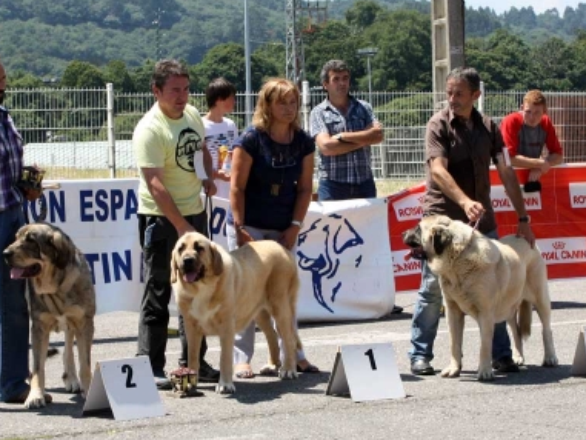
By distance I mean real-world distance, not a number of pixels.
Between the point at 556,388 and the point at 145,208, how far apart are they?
3.08 m

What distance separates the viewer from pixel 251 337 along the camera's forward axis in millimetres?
10196

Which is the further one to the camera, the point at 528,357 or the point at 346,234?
the point at 346,234

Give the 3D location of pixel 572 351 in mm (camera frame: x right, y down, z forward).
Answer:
(2274, 1068, 11272)

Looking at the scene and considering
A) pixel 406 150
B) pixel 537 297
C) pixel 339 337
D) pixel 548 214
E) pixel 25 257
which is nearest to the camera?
pixel 25 257

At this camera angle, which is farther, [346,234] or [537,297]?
[346,234]

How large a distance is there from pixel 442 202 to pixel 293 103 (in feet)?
4.45

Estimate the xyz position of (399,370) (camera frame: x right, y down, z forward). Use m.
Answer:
(0.79, 1.12, 10.32)

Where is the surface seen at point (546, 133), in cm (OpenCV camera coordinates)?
(259, -89, 1422)

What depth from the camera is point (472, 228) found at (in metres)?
9.79

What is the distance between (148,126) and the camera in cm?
948

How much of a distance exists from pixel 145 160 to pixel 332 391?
2.00 metres

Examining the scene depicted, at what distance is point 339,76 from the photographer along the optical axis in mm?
11853

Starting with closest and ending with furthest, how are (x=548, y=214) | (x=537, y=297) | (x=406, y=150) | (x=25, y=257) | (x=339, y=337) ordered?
(x=25, y=257) < (x=537, y=297) < (x=339, y=337) < (x=548, y=214) < (x=406, y=150)

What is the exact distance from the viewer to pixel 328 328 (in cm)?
1340

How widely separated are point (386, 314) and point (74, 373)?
5217mm

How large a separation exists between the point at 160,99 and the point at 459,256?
2329 mm

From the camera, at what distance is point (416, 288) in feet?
47.8

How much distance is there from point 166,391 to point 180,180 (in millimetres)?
1455

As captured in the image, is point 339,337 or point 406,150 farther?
point 406,150

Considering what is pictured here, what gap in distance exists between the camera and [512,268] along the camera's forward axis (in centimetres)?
987

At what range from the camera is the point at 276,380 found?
32.7 feet

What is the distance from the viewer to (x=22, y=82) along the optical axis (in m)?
25.4
